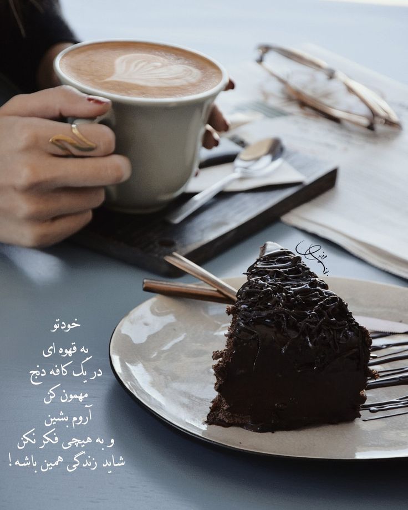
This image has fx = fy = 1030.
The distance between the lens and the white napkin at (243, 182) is 0.68 m.
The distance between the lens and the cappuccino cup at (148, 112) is 0.59 m.
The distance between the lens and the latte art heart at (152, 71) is 0.62 m.
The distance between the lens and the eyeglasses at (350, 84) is 0.81 m.
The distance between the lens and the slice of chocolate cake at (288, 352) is 0.48 m.
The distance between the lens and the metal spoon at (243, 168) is 0.69 m.
